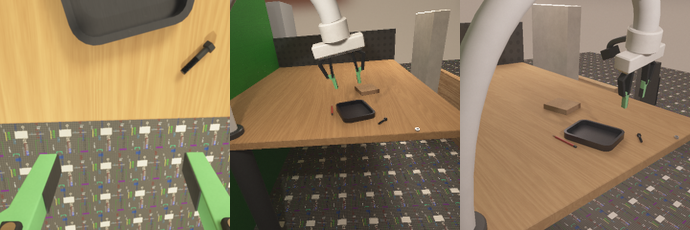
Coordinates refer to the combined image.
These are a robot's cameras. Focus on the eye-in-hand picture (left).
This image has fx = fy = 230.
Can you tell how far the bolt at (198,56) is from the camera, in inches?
Somewhere near 10.1 inches.
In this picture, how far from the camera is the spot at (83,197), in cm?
Looks like 125.7 centimetres.
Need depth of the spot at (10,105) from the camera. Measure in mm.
Looks like 255 millimetres.
